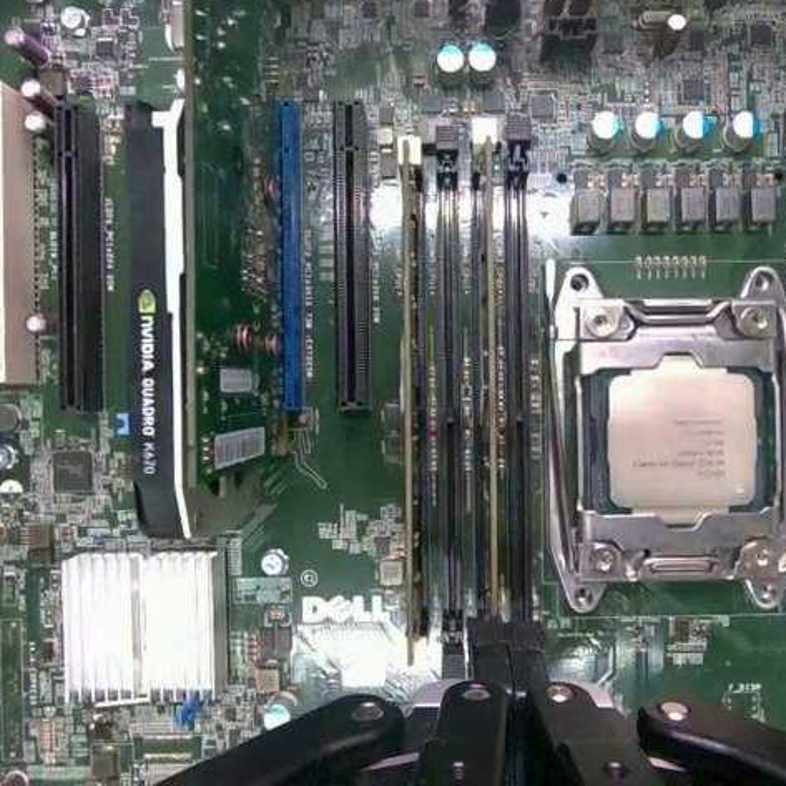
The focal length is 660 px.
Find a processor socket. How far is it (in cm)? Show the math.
Pixel: (685, 437)
Endpoints: (679, 301), (679, 579)
Size in the image = 579 - 301 = 278 px
Actual size ≈ 8.2 cm
Depth = focal length · actual size / size in the image = 660 · 8.2 / 278 = 19.5 cm
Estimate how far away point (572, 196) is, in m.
0.195
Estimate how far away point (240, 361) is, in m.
0.152
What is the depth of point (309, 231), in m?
0.199
